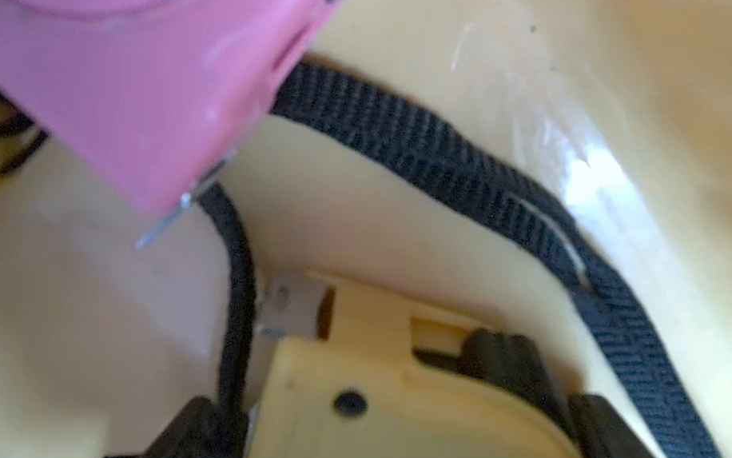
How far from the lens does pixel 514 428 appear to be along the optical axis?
7.4cm

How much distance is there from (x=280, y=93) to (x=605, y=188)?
0.164ft

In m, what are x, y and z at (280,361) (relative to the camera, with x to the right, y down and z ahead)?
(-0.011, 0.015, 0.075)

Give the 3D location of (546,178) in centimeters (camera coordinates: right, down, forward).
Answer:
(2.7, -0.7, 8.0)

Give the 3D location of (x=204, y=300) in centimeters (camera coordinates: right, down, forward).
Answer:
(-2.6, 1.0, 9.4)

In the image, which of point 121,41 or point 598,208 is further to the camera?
point 598,208

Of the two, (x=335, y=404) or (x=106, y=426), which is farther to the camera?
(x=106, y=426)

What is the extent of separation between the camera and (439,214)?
0.084 metres

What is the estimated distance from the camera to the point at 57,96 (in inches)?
2.07

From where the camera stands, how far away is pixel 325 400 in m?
0.074

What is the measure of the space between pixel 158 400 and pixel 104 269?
26 millimetres

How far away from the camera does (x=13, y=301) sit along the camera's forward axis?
9.6 cm

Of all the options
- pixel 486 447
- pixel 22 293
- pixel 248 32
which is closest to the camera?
pixel 248 32

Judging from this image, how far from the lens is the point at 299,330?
7.9 centimetres

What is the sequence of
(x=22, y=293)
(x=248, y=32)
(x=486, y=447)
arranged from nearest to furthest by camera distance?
(x=248, y=32) → (x=486, y=447) → (x=22, y=293)

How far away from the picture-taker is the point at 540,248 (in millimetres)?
84

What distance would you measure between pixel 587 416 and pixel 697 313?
2.6cm

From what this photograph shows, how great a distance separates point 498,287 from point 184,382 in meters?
0.057

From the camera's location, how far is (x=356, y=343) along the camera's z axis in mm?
77

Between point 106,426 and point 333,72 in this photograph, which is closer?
point 333,72

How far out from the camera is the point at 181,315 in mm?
95
